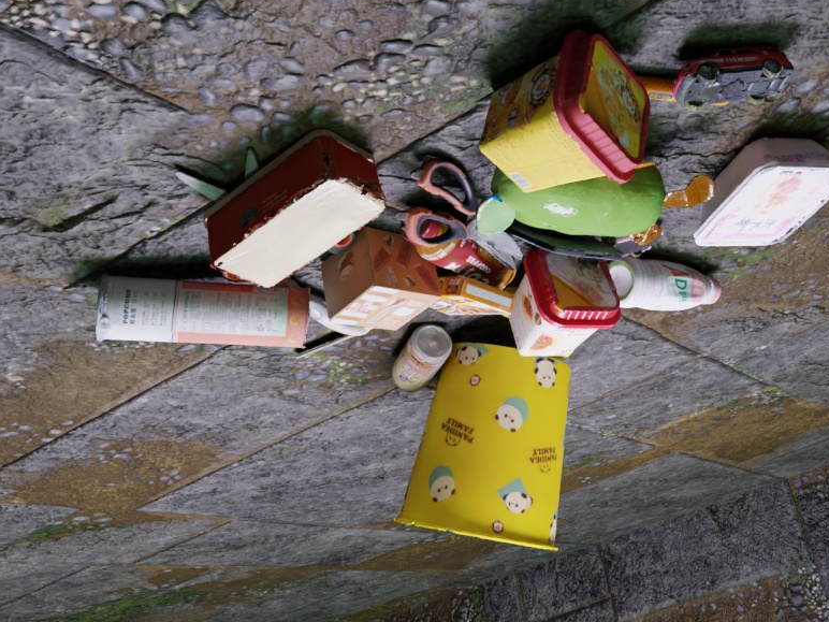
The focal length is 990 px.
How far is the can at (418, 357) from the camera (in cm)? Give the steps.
Opposite edges: (442, 327), (400, 388)
Actual size ≈ 10.4 cm
Size in pixels = √((442 - 400)² + (388 - 327)²) = 74 px
Distance from the camera = focal length × actual size / size in pixels = 990 × 10.4 / 74 = 139.1 cm
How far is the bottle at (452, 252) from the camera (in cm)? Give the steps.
Opposite edges: (405, 217), (512, 280)
Actual size ≈ 14.1 cm
Size in pixels = √((512 - 405)² + (280 - 217)²) = 124 px
Distance from the camera = focal length × actual size / size in pixels = 990 × 14.1 / 124 = 112.6 cm
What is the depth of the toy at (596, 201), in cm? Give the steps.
Opposite edges: (481, 206), (713, 195)
Actual size ≈ 24.6 cm
Size in pixels = √((713 - 481)² + (206 - 195)²) = 232 px
Distance from the camera = focal length × actual size / size in pixels = 990 × 24.6 / 232 = 105.0 cm
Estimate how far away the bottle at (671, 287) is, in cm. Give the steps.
Opposite edges: (612, 280), (721, 290)
Actual size ≈ 14.8 cm
Size in pixels = √((721 - 612)² + (290 - 280)²) = 109 px
Distance from the camera = focal length × actual size / size in pixels = 990 × 14.8 / 109 = 134.4 cm
